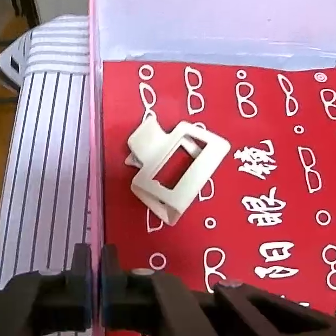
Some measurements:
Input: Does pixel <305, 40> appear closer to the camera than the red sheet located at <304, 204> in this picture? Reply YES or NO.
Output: NO
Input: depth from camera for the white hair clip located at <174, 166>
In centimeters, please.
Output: about 24.0 cm
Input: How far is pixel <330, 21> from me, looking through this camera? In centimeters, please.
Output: about 27.6 cm
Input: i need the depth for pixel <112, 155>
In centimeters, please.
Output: about 24.9 cm
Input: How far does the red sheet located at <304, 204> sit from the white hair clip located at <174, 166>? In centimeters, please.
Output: about 8.9 cm
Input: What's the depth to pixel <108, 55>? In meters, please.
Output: about 0.283 m
